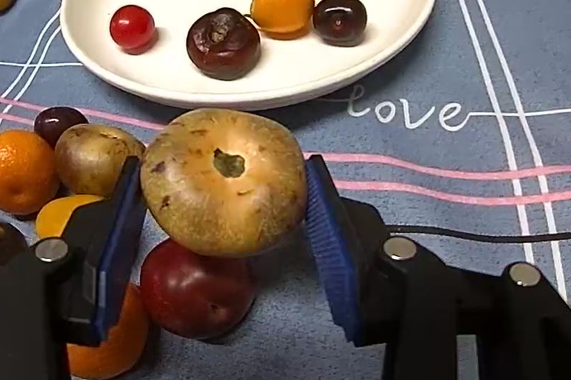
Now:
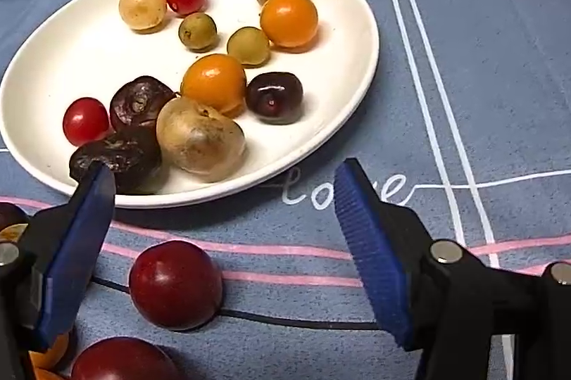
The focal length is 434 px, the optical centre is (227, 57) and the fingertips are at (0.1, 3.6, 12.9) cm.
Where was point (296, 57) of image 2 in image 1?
out of view
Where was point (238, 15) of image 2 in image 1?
out of view
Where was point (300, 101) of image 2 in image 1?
[364, 26]
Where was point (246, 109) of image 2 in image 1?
[312, 29]
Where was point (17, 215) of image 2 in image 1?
[78, 118]
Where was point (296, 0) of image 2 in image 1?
out of view
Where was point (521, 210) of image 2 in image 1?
[566, 139]
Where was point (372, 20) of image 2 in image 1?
out of view
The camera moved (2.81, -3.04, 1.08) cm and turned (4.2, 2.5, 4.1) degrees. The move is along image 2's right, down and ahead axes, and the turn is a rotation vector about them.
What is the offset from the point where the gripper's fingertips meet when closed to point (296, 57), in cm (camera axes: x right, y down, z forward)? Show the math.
Same point in image 1: out of view, so can't triangulate
Estimated depth ≈ 28.9 cm
Right of the camera = (x − centre x) × depth / focal length = (296 − 227) × 28.9 / 434 = 4.6 cm
Down from the camera = (y − centre y) × depth / focal length = (57 − 57) × 28.9 / 434 = 0.0 cm
From the fingertips = (right, down, depth) − fingertips = (4.6, 0.0, 28.9) − (0.1, 3.6, 12.9) = (4.5, -3.6, 16.0) cm
Between the fingers? no
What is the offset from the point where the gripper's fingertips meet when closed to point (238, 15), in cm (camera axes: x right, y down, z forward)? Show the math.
Same point in image 1: out of view, so can't triangulate
Estimated depth ≈ 34.2 cm
Right of the camera = (x − centre x) × depth / focal length = (238 − 227) × 34.2 / 434 = 0.9 cm
Down from the camera = (y − centre y) × depth / focal length = (15 − 57) × 34.2 / 434 = -3.3 cm
From the fingertips = (right, down, depth) − fingertips = (0.9, -3.3, 34.2) − (0.1, 3.6, 12.9) = (0.8, -6.9, 21.3) cm
Between the fingers? no
